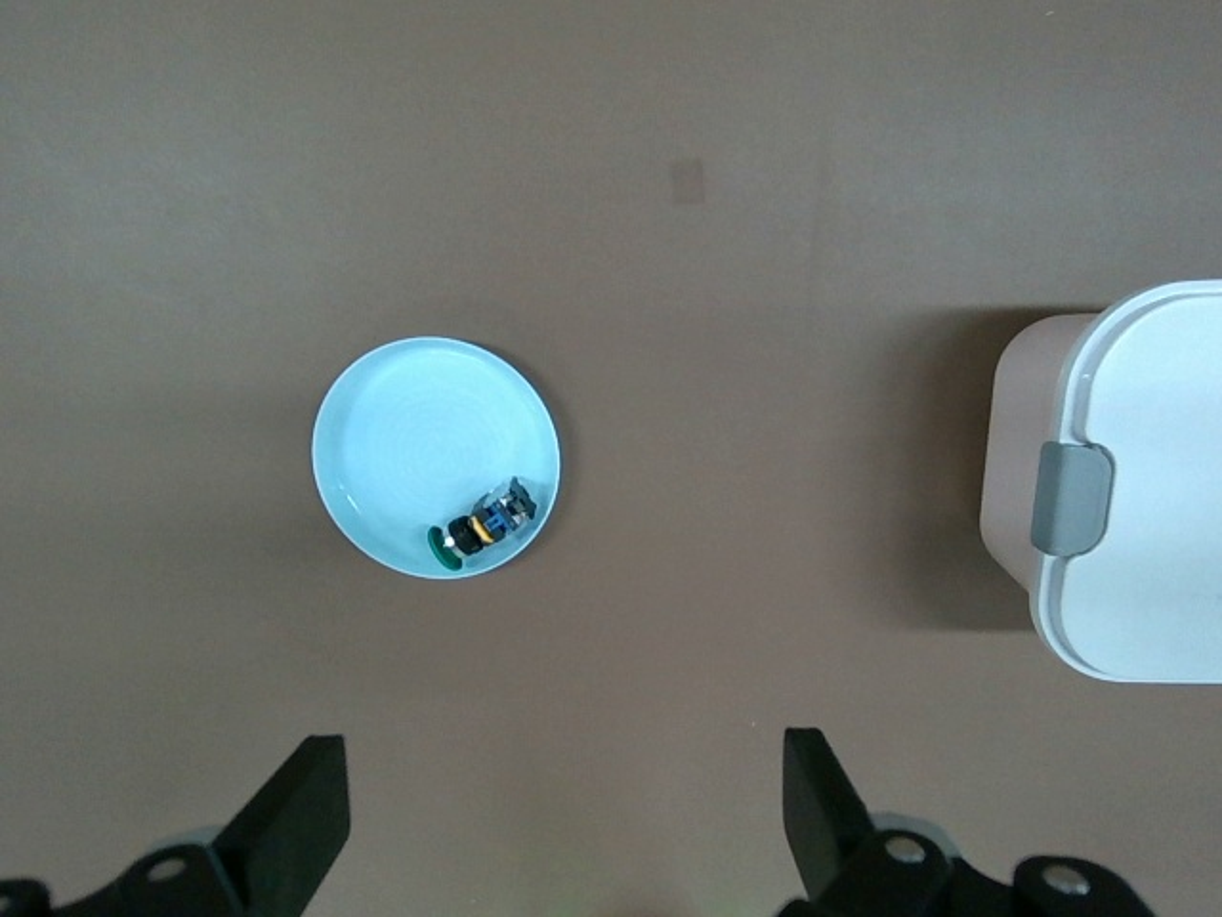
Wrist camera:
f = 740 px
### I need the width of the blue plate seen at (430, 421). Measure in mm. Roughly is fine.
184

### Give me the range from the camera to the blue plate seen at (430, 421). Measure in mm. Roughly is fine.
558

